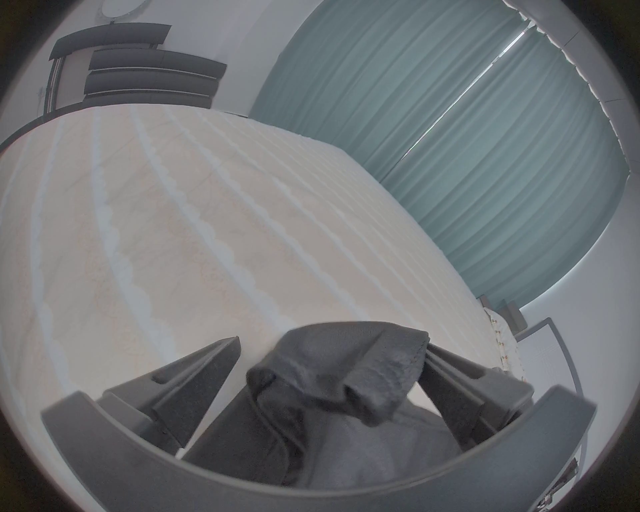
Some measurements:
Of point (x=274, y=227) and point (x=287, y=129), the one in front from the camera's view is point (x=274, y=227).
The range from the camera to point (x=425, y=148) is 98.5 cm.
Measured point to point, point (x=274, y=227) and point (x=274, y=192) are 7.5 cm apart.
